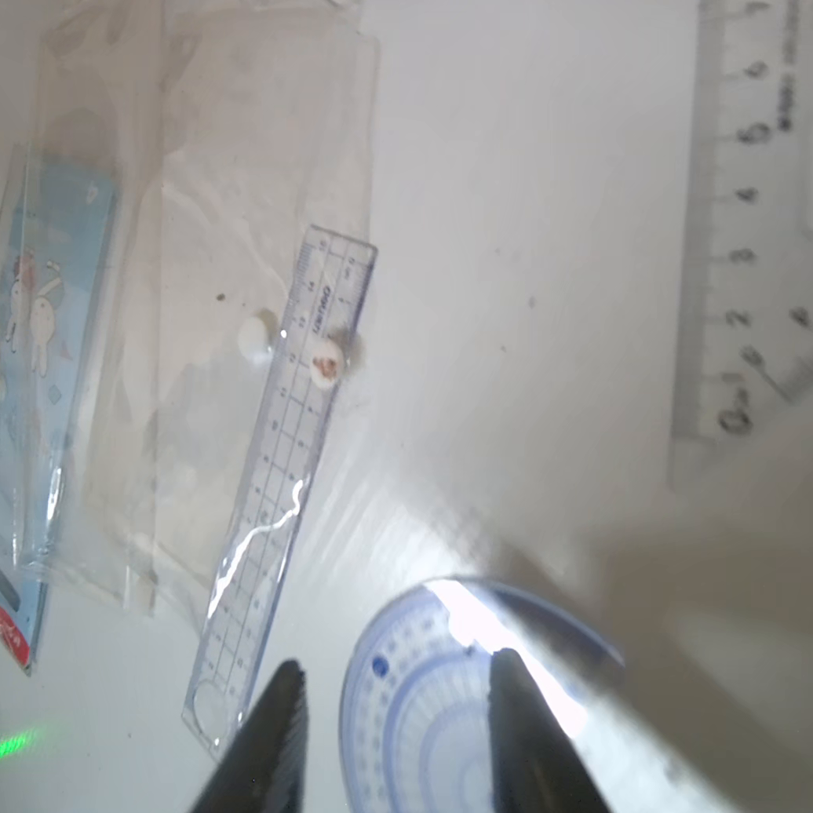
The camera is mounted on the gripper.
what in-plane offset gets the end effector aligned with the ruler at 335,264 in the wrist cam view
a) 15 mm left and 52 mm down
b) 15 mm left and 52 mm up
b
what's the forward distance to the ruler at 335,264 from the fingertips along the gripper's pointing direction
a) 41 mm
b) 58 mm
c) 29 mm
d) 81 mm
d
